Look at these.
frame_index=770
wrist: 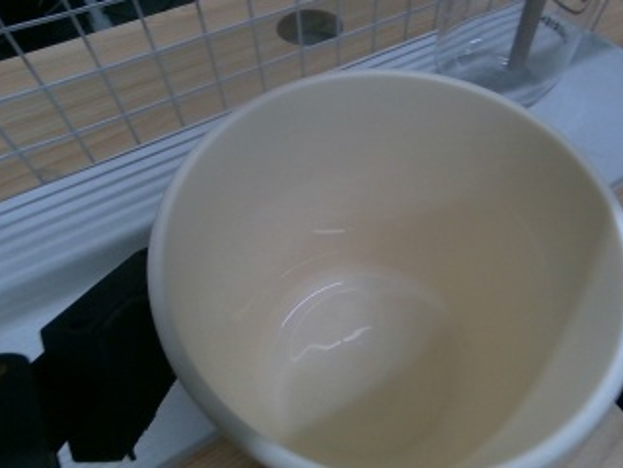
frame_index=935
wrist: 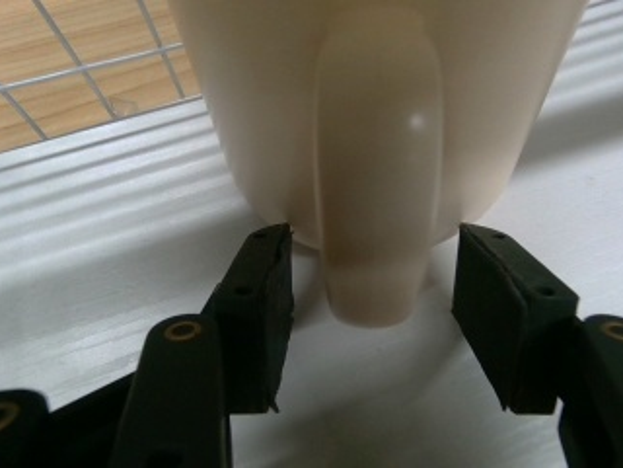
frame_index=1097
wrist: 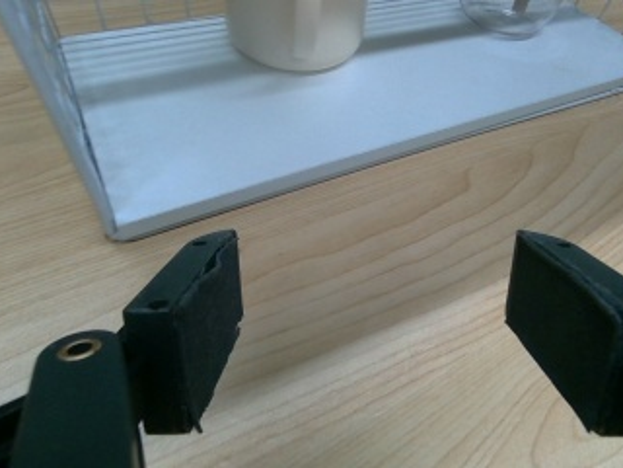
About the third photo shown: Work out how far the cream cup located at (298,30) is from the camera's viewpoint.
22.4cm
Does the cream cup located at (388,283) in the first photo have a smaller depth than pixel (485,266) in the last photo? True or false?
true
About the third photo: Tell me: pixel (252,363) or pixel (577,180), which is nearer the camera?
pixel (252,363)
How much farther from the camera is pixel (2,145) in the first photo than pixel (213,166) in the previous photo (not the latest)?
12.0cm
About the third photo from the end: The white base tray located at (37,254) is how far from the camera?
19.5cm
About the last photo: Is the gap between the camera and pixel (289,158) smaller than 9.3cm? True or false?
false
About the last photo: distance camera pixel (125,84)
23.2cm
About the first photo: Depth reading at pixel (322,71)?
28.0cm
